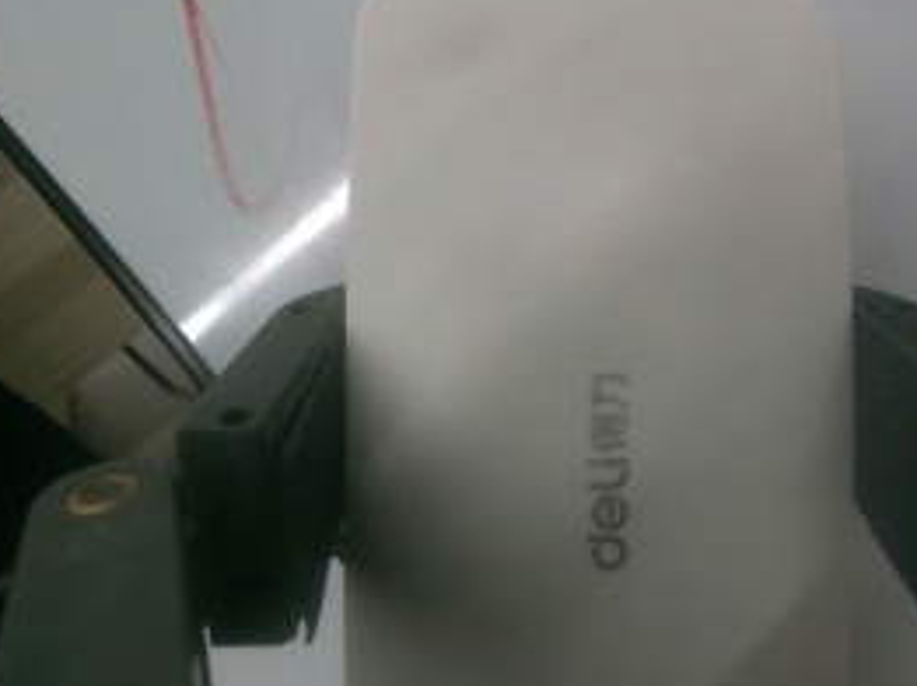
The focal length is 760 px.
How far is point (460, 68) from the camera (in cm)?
9.2
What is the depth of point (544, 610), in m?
0.087
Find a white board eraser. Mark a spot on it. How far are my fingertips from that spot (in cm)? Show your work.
Where the fingertips would meet: at (586, 341), depth ≈ 11.4 cm
White board eraser: at (600, 257), depth ≈ 9.1 cm
Ahead = object depth - fingertip depth = 9.1 - 11.4 = -2.3 cm
Right of the fingertips ≈ 0.0 cm
Down from the fingertips ≈ -1.1 cm
Straight-line distance = sqrt(ahead^2 + right^2 + down^2) = sqrt((-2.3)^2 + 0.0^2 + (-1.1)^2) = 2.5 cm
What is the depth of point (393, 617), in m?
0.087
